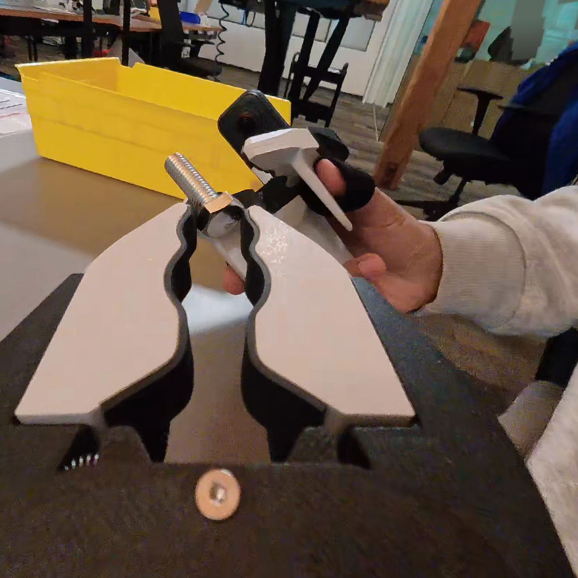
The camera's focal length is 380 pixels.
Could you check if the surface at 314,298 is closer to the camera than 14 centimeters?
Yes.
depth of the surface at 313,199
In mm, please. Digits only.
234
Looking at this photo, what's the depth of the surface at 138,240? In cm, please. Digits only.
10.0
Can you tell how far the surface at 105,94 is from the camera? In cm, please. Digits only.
33.6
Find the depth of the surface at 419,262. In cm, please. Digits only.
30.0
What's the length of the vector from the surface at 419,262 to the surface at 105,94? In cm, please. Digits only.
33.1
